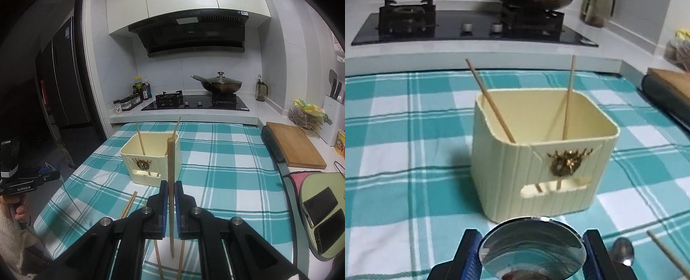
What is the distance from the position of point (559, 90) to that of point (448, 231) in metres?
0.246

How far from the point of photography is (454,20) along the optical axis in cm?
96.8

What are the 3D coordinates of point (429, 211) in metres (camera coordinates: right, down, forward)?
(-0.113, 0.090, 0.371)

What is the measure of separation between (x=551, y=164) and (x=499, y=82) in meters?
0.426

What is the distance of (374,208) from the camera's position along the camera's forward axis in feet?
1.177

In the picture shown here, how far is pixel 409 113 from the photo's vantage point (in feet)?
1.828

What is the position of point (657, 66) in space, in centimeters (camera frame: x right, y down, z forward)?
(45.2, -24.7, 90.1)

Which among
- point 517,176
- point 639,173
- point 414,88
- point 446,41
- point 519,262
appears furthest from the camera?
point 446,41

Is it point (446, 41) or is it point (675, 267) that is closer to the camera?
point (675, 267)

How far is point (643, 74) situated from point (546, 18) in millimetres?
398

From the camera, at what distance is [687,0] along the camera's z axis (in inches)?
36.11

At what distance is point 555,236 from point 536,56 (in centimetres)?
73.6

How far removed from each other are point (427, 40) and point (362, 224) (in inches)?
22.50

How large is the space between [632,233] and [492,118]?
24.9 cm

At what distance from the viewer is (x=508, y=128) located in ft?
1.429

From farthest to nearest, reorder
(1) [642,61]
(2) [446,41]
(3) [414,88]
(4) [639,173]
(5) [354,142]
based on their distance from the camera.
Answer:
(1) [642,61], (2) [446,41], (3) [414,88], (4) [639,173], (5) [354,142]

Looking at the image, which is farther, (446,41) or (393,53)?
(446,41)

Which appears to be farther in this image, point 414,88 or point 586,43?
point 586,43

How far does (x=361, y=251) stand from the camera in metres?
0.302

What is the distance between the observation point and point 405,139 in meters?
0.490

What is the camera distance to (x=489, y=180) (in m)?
0.349

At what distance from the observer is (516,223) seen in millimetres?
102

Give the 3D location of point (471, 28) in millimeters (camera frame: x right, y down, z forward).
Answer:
(-133, -323, 833)
